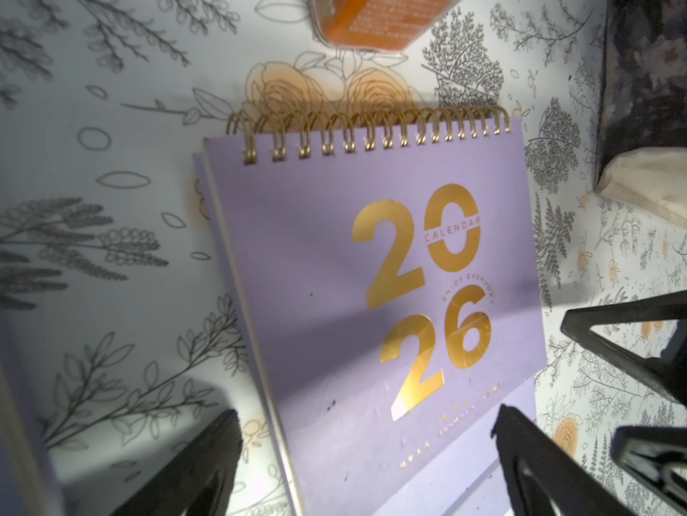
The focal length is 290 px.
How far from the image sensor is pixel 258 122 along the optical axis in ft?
0.331

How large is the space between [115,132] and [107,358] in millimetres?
58

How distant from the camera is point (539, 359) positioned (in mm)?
178

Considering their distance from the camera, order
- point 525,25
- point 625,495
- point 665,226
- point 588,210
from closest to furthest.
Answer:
point 525,25 < point 588,210 < point 625,495 < point 665,226

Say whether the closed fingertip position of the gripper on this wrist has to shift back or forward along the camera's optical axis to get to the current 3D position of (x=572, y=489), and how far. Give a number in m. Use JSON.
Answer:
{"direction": "back", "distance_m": 0.039}

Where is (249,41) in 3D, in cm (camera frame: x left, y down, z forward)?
(3.1, -6.7, 9.9)

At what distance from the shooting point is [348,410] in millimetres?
114

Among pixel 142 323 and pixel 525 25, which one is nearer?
pixel 142 323

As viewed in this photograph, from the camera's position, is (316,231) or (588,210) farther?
(588,210)

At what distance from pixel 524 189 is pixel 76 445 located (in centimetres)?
21.4

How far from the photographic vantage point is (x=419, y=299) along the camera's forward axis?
0.128m

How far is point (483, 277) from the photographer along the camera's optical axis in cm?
14.7

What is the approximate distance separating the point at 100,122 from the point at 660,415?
20.98 inches

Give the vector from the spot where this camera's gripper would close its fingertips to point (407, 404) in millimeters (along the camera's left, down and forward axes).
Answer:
(-21, 12, 34)

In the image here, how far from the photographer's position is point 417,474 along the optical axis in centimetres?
13.6

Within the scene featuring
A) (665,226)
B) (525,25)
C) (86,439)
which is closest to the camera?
(86,439)

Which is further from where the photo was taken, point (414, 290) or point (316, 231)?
point (414, 290)

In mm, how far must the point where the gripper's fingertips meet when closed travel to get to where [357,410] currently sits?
23

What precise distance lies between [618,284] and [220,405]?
324 mm

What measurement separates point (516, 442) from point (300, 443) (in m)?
0.070

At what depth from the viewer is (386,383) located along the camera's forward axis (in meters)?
0.123

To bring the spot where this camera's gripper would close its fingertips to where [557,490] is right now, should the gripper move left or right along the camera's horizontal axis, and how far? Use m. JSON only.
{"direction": "right", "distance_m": 0.038}

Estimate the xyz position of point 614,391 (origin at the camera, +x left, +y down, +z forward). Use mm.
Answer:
(-249, 115, 246)

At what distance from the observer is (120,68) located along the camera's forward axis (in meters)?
0.085

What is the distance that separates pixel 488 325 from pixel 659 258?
11.89 inches

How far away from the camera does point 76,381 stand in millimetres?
83

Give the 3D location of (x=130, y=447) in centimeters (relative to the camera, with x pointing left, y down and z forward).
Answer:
(6.1, 5.1, 8.9)
